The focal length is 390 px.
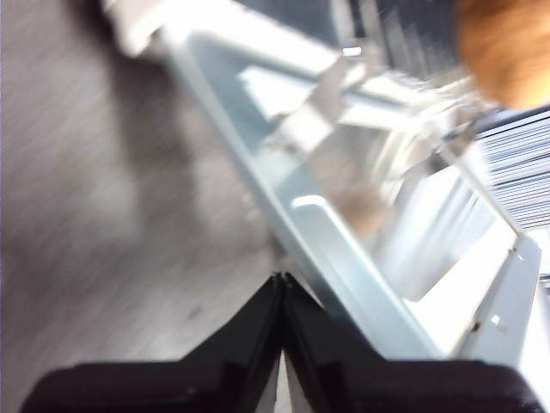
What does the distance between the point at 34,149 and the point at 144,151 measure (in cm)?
4.8

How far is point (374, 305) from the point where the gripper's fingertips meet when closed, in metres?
0.031

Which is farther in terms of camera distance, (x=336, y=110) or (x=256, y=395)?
(x=336, y=110)

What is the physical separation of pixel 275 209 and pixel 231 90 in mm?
58

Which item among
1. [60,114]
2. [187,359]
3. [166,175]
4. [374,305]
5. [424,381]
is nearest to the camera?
[424,381]

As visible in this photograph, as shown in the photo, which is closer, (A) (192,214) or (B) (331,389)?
(B) (331,389)

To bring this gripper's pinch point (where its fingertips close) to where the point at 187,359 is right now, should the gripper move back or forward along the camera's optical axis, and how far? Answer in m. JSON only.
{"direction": "back", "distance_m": 0.044}

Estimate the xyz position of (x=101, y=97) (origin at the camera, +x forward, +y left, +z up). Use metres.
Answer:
(0.174, 0.080, 0.049)

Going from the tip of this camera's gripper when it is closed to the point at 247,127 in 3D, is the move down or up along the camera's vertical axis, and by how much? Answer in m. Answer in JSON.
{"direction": "up", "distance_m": 0.059}

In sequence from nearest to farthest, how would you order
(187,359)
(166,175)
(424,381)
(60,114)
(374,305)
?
(424,381) → (187,359) → (374,305) → (60,114) → (166,175)

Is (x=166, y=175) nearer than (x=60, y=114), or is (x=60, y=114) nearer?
(x=60, y=114)

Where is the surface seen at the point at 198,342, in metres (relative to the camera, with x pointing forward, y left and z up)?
(0.183, 0.039, -0.063)

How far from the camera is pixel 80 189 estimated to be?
157mm

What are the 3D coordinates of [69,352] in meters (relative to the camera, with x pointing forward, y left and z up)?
(0.139, 0.075, -0.052)

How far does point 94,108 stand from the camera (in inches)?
6.68

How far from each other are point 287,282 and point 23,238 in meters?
0.094

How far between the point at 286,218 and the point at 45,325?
9.2cm

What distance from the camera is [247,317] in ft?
0.322

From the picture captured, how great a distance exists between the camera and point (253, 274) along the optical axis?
224 millimetres

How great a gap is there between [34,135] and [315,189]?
0.355 feet

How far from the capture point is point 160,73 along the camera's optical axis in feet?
0.672

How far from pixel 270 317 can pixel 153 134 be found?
0.128 metres

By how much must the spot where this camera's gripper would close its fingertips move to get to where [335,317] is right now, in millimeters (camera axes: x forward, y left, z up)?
(1, -16, -6)

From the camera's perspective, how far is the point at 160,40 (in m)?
0.150

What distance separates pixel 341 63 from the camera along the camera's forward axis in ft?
0.563

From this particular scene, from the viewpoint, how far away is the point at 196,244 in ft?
0.643

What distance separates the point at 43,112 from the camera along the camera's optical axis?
153 millimetres
